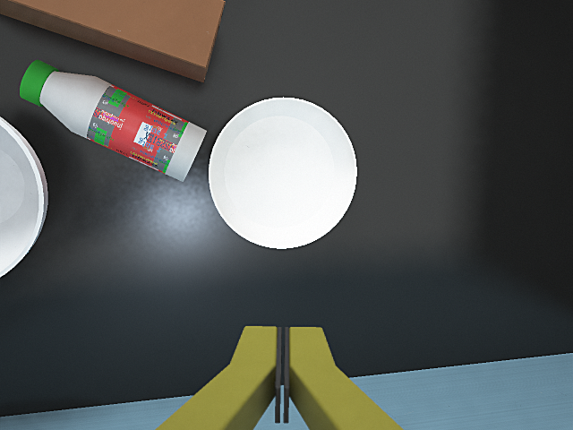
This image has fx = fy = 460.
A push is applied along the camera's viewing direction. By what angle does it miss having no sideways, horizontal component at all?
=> 15 deg
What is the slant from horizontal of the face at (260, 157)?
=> 0 deg
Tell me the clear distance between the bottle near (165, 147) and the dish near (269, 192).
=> 1 cm
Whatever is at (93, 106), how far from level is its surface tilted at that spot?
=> 7 deg
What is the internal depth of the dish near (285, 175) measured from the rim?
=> 2 cm
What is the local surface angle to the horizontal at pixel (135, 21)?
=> 0 deg
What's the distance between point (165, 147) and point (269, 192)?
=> 10 cm
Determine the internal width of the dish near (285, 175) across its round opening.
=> 12 cm
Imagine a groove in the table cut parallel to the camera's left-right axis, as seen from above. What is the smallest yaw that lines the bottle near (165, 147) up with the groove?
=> 26 deg
